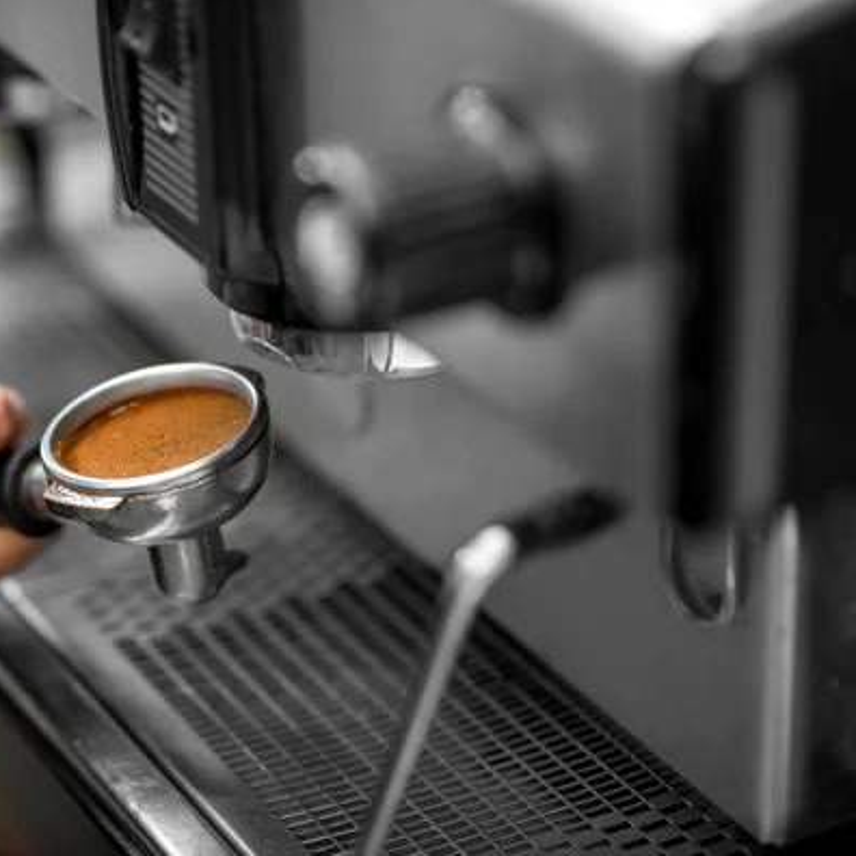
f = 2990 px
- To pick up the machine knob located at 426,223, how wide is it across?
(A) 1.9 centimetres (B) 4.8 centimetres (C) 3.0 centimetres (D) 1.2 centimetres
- (B)
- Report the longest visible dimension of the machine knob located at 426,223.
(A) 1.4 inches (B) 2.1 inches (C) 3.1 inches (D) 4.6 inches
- (C)
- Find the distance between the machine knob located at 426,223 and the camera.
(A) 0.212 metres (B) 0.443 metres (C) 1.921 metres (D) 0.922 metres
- (D)
